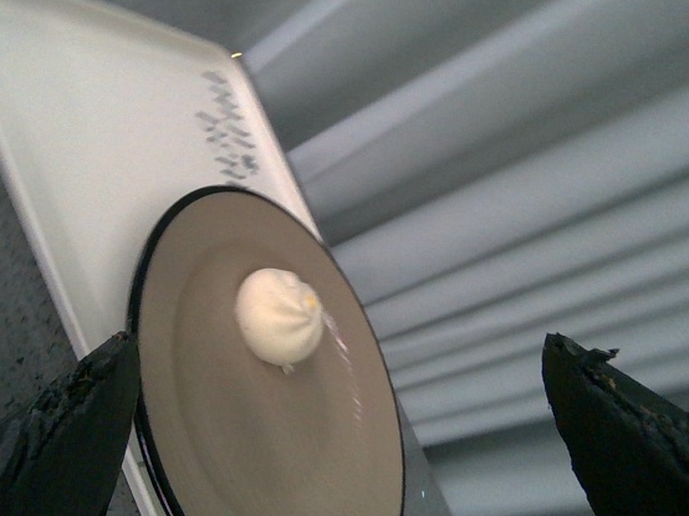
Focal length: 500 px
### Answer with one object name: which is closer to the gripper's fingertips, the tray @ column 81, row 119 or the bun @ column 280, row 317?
The bun.

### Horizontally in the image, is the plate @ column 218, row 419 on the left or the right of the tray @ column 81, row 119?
Right.

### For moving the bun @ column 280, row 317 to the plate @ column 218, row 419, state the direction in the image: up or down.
Down.

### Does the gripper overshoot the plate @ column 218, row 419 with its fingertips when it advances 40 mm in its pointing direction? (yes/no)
No.

